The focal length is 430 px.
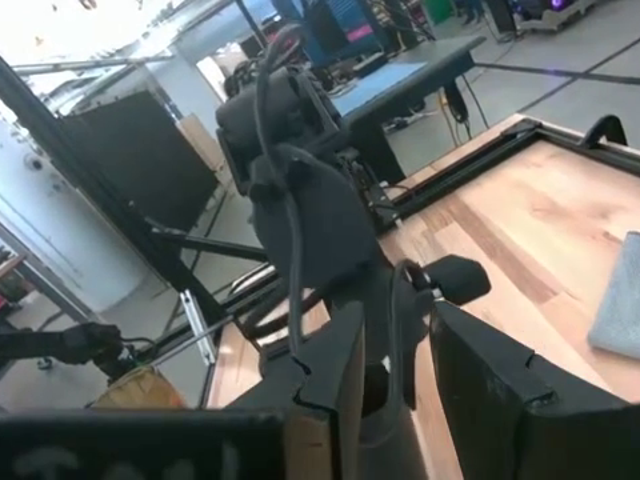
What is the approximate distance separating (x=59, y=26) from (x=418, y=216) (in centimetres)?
550.8

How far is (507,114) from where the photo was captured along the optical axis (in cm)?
314.4

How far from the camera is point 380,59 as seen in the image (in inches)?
59.11

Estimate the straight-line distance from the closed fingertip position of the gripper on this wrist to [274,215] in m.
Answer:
0.140

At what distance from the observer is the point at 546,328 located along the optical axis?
45.2cm

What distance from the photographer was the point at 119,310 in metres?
4.223

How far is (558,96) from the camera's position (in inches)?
114.53

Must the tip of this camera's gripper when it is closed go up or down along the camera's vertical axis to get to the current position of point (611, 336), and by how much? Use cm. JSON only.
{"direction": "down", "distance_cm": 7.2}

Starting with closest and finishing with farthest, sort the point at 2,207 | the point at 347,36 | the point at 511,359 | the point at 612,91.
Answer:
the point at 511,359, the point at 347,36, the point at 612,91, the point at 2,207

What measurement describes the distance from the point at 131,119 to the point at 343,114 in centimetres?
429.9

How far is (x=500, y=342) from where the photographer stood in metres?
0.077

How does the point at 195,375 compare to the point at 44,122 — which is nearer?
the point at 44,122

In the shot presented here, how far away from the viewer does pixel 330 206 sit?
0.234m

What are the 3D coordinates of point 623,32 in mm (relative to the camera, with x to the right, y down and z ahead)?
(2306, -1580, 3089)

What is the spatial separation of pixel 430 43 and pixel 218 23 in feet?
14.820

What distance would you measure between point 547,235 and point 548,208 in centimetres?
6.3

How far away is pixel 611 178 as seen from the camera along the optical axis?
583 mm

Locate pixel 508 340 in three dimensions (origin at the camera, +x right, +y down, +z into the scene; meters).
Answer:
(0.035, 0.018, 0.076)

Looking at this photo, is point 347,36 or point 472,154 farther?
point 347,36

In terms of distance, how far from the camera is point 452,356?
86 mm

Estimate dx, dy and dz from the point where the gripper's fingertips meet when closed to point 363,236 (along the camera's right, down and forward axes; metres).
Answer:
(0.005, -0.021, 0.126)

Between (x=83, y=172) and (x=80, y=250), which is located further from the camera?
(x=80, y=250)

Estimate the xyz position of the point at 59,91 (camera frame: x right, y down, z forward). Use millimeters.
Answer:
(-2868, -1643, 4985)

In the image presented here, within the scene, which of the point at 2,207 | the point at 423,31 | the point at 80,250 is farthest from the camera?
the point at 80,250

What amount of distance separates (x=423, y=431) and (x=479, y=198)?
445 mm

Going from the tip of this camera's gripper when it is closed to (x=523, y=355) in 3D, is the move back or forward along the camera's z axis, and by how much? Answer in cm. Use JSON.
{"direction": "back", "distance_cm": 3.6}

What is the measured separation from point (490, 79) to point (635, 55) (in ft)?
4.537
